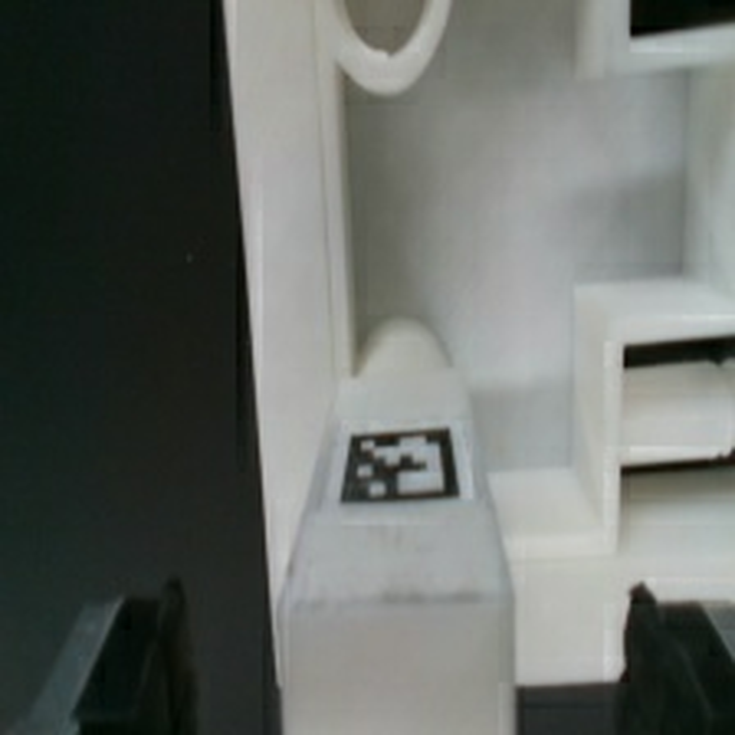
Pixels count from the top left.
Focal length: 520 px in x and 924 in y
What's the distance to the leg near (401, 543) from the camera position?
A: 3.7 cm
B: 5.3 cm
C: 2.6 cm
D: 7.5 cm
D
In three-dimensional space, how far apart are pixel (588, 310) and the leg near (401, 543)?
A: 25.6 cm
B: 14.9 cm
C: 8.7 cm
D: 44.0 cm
C
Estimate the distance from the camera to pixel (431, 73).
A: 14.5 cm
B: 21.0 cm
A
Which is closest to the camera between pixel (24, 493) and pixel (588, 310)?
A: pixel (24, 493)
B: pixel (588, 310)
B
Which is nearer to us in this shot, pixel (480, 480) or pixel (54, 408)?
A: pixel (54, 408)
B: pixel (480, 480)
B
